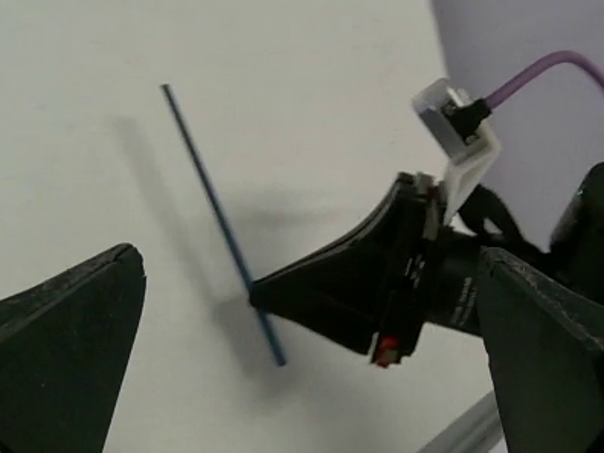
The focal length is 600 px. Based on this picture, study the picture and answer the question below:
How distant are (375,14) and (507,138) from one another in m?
0.27

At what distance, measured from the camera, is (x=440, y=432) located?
2.003 ft

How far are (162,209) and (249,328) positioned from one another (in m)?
0.11

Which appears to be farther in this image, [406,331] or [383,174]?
[383,174]

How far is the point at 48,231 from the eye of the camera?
1.061ft

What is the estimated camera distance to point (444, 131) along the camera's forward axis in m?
0.31

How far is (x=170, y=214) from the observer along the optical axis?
39.0 cm

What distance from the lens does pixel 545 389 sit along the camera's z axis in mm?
100

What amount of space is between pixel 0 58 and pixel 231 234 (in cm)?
18.0

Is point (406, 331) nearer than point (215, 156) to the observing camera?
Yes

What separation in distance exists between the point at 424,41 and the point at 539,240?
305 mm

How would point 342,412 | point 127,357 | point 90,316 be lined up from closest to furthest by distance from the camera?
point 90,316, point 127,357, point 342,412

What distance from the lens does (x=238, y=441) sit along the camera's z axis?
401 millimetres

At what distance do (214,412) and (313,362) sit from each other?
107 mm

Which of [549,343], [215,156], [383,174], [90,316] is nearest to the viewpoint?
[549,343]

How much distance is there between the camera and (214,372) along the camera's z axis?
15.55 inches

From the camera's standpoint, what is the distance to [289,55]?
0.52 metres

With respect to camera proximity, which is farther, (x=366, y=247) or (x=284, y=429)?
(x=284, y=429)

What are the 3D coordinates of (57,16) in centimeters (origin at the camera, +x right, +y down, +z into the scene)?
(-14.3, -12.3, 34.9)

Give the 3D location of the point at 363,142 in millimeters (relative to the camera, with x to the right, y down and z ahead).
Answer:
(62, -84, 595)

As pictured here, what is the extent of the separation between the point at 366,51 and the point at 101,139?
365 millimetres

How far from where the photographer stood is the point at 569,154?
76.1 centimetres

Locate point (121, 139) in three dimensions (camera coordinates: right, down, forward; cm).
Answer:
(-11.0, -5.4, 36.9)
